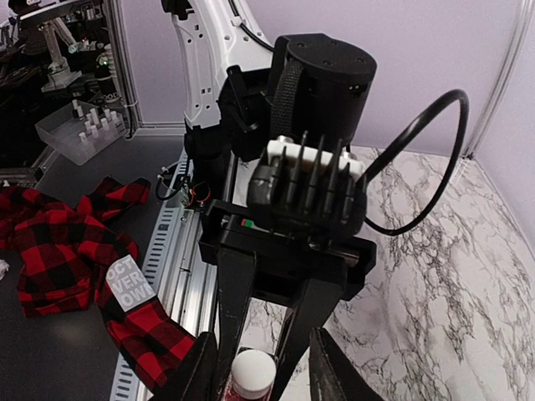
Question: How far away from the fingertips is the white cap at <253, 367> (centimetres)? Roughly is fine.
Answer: 1 centimeter

